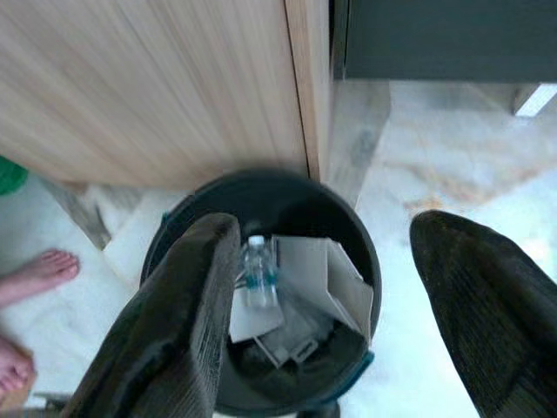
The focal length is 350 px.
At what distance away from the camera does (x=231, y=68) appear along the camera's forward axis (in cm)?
31.6

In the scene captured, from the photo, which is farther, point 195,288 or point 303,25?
point 303,25

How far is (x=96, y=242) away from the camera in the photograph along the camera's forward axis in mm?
786

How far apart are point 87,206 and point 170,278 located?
0.86 m

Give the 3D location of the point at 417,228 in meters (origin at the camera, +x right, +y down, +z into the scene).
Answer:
(0.039, 0.006, 0.098)

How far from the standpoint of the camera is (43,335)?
29.05 inches

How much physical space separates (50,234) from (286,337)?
1.973ft

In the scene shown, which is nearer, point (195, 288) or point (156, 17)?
point (195, 288)

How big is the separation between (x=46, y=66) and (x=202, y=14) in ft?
0.63

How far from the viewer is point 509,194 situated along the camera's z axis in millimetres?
687

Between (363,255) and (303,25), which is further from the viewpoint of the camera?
(363,255)

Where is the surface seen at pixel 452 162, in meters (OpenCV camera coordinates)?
(0.361, -0.088, 0.721)

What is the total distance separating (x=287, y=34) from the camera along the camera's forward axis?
270 millimetres

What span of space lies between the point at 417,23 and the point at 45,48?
0.41 meters

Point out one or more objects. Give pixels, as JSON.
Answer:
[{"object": "clear plastic bottle", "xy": [255, 271]}]

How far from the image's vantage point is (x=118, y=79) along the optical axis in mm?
352

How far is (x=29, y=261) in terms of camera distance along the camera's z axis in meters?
0.80

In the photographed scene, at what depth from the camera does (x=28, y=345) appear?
73.7cm
